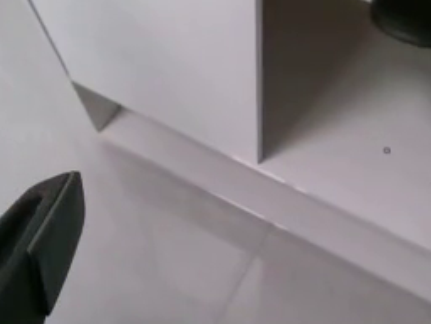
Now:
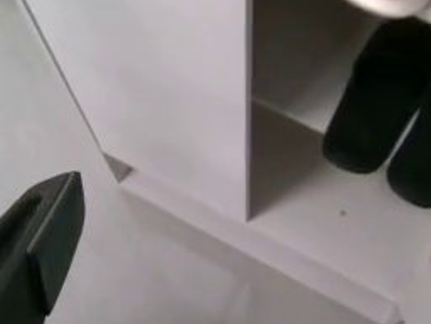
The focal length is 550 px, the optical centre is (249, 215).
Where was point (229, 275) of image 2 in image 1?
[237, 245]
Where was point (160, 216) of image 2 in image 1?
[150, 173]
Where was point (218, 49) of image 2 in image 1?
out of view
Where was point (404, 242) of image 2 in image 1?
out of view
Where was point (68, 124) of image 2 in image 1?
[38, 66]
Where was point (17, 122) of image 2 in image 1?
out of view
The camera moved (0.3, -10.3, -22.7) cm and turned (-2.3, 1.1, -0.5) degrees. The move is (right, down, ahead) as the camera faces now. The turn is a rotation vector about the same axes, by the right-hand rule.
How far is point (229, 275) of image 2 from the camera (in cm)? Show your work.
Match in image 1: (237, 245)
Lens distortion: small
Corrected for the turn = (237, 245) rotated by (2.3, -1.1, 0.5) degrees = (226, 223)
Parallax in y = 223 − 275 = -52 px
Pixels from centre = 223 − 215 = 8 px
Depth = (focal length × move down − pixels from centre × move ahead) / parallax = (550 × (-10.3) − 8 × (-22.7)) / (-52) = (-5665 − (-181.6)) / (-52) = -5483.4 / (-52) = 105.4 cm
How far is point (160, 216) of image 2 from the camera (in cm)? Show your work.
Match in image 1: (150, 173)
Lens distortion: small
Corrected for the turn = (150, 173) rotated by (2.3, -1.1, 0.5) degrees = (139, 150)
Parallax in y = 150 − 216 = -66 px
Pixels from centre = 150 − 215 = -65 px
Depth = (focal length × move down − pixels from centre × move ahead) / parallax = (550 × (-10.3) − (-65) × (-22.7)) / (-66) = (-5665 − 1475.5) / (-66) = -7140.5 / (-66) = 108.2 cm
